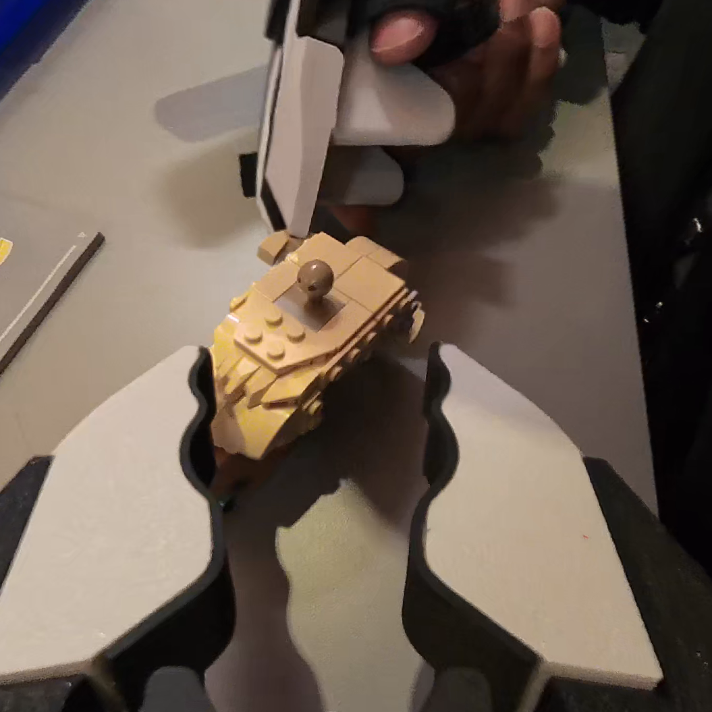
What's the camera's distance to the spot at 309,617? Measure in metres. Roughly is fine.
Around 0.17 m.
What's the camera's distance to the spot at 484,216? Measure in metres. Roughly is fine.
Around 0.25 m.
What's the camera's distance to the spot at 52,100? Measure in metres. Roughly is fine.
Around 0.28 m.
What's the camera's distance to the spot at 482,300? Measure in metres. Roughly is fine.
Around 0.23 m.
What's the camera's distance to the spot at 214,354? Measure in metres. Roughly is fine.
Around 0.15 m.
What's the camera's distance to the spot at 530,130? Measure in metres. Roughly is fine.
Around 0.28 m.
